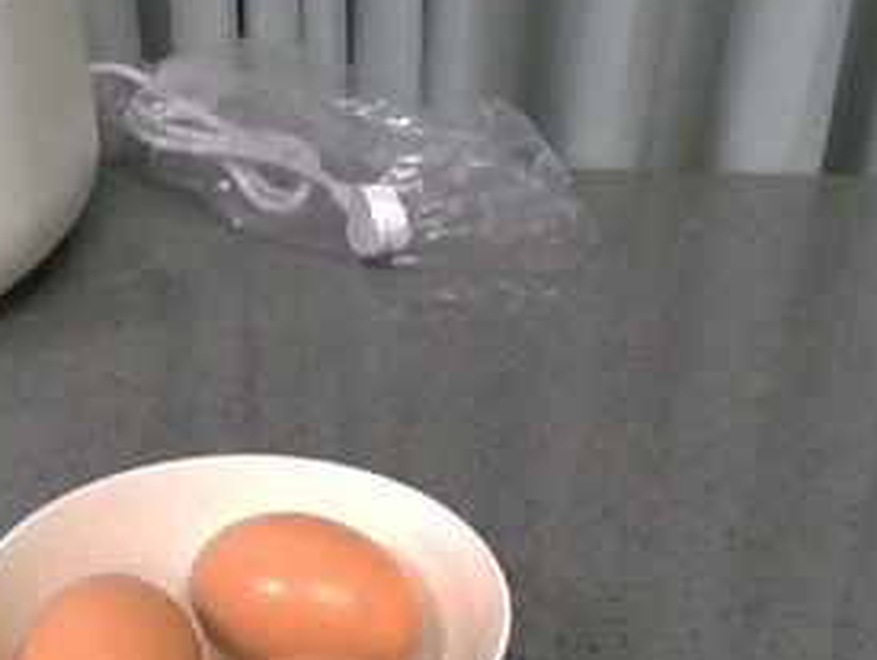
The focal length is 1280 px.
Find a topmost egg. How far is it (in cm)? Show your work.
Position in the image: (289, 584)
Edges: (190, 585), (410, 591)
Size in pixels = √((410 - 190)² + (591 - 585)²) = 220 px
True size ≈ 5.4 cm
Distance from the camera = focal length × true size / size in pixels = 1280 × 5.4 / 220 = 31.4 cm
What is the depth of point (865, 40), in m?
0.675
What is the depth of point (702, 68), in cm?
68.8
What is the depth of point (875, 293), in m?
0.545
